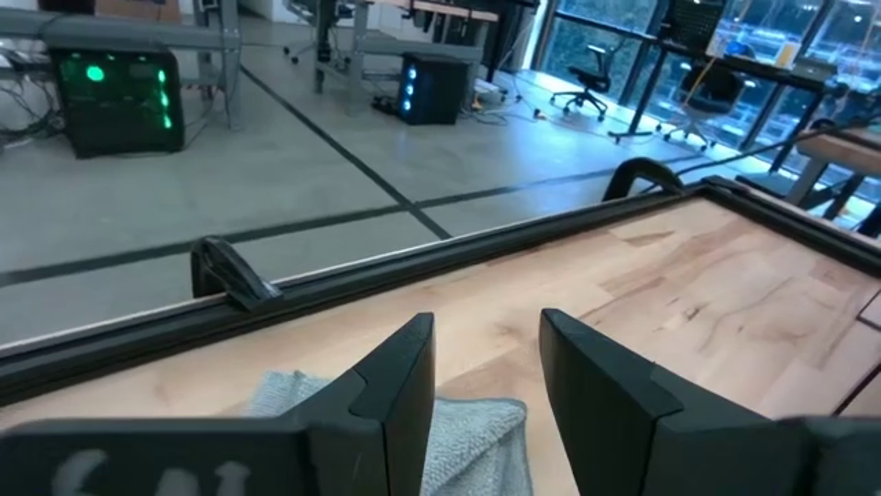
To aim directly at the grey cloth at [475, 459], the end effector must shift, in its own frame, down.
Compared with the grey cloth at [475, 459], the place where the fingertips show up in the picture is higher.
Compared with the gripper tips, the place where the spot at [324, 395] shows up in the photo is lower.
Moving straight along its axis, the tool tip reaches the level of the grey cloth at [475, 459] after 8.0 centimeters.
